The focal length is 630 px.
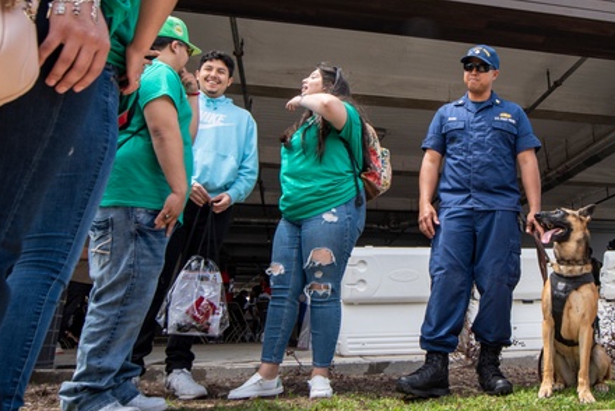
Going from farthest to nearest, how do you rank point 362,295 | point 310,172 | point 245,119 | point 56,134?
point 362,295, point 245,119, point 310,172, point 56,134

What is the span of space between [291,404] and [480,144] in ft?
5.73

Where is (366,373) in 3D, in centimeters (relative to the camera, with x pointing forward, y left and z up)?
(492, -48, -126)

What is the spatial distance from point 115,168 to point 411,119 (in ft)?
27.3

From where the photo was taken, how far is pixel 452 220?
3.53m

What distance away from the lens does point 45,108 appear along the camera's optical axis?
1255mm

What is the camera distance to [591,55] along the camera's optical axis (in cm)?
626

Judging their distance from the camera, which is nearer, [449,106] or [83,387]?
[83,387]

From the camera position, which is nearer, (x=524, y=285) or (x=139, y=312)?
(x=139, y=312)

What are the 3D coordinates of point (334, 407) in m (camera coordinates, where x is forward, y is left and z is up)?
(3.23, -0.16, -0.98)

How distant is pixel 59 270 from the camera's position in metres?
1.74

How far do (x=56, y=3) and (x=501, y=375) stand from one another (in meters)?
3.02

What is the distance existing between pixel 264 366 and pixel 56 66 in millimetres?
2720

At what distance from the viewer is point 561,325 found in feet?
11.0

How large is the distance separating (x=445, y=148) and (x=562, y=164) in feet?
33.7

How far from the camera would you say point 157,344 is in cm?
1154

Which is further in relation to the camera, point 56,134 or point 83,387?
point 83,387

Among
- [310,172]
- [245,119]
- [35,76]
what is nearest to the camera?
[35,76]

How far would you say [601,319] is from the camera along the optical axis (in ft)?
16.3

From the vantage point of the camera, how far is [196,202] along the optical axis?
3.98m

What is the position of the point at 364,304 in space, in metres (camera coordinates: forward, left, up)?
(5.60, -0.53, -0.84)

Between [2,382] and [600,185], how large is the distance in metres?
15.0

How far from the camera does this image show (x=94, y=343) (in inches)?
119
